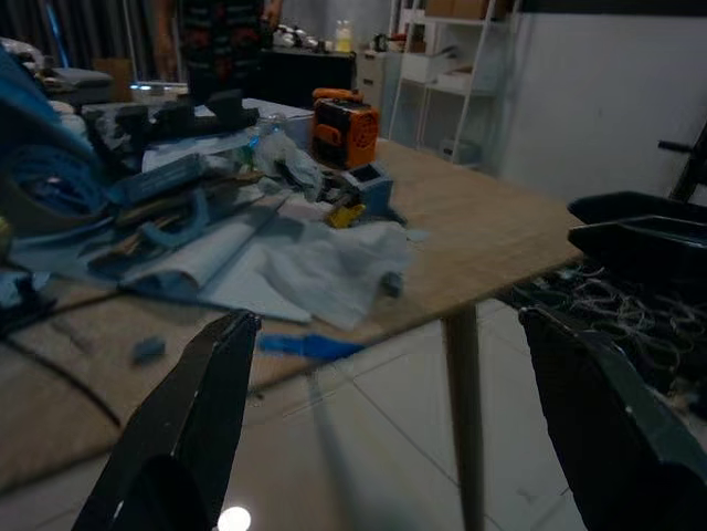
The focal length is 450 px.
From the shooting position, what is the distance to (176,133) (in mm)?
423

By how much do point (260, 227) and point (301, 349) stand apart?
13.7 cm

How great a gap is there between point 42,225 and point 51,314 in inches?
3.65

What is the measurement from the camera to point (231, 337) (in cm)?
8.9

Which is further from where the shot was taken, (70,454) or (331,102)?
(331,102)

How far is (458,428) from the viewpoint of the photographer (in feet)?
2.025

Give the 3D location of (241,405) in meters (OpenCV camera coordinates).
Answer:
(-0.024, 0.029, 0.090)

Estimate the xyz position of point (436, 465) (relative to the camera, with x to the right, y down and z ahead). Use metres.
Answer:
(0.164, 0.444, 0.978)

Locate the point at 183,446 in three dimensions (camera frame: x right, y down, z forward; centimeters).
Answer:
(-2.6, 2.8, 6.7)

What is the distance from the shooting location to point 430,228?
17.08 inches

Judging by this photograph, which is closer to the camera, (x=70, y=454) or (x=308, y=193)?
(x=70, y=454)

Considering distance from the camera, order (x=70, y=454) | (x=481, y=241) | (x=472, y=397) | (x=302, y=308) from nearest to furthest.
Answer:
(x=70, y=454) → (x=302, y=308) → (x=481, y=241) → (x=472, y=397)

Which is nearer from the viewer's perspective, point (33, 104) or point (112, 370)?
point (112, 370)

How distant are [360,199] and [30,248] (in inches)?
10.41

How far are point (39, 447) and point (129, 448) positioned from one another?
18.3cm

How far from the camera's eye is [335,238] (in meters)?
0.328

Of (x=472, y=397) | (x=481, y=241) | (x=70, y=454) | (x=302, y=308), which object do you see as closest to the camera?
(x=70, y=454)

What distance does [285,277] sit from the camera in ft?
1.011

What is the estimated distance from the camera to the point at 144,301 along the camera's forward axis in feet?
0.957

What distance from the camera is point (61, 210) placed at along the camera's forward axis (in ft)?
1.145

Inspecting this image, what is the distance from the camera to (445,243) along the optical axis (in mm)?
408

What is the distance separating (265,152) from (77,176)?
148mm

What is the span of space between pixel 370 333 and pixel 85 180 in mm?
260
